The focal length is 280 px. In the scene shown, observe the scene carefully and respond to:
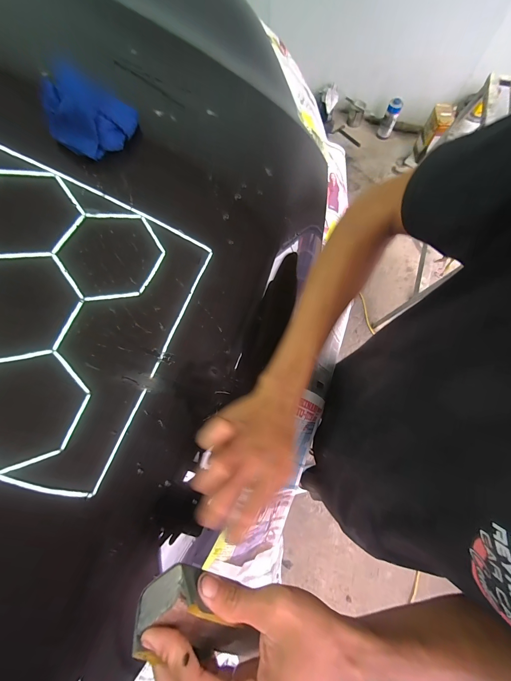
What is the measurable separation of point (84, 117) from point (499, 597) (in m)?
0.579

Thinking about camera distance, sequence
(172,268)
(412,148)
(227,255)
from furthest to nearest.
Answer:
(412,148) > (172,268) > (227,255)

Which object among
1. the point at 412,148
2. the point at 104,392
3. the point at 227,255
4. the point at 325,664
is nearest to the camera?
the point at 325,664

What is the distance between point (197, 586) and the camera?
0.209 metres

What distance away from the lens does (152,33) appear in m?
0.421

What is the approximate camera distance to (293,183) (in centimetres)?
60.6

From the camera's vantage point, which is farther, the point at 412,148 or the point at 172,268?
the point at 412,148

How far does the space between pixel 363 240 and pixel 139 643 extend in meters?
0.401

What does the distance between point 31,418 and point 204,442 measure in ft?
4.019

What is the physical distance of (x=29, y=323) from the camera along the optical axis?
101.1cm

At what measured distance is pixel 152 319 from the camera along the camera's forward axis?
1202mm

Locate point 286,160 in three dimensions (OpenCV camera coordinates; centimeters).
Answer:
(6.3, -36.0, 55.9)

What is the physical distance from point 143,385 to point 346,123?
2.467 m

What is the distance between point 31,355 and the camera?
1.035 meters

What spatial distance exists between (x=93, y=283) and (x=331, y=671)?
4.118ft

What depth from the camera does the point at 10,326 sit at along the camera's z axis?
3.195 ft

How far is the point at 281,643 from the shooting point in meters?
0.193

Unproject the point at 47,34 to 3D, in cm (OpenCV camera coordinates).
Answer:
(-30.7, -45.2, 41.4)

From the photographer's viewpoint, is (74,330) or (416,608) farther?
(74,330)

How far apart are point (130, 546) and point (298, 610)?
38.0 cm

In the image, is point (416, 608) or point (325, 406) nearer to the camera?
point (416, 608)

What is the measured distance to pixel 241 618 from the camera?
0.204 metres

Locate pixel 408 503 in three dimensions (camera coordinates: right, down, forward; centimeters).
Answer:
(15.2, 16.2, 27.8)
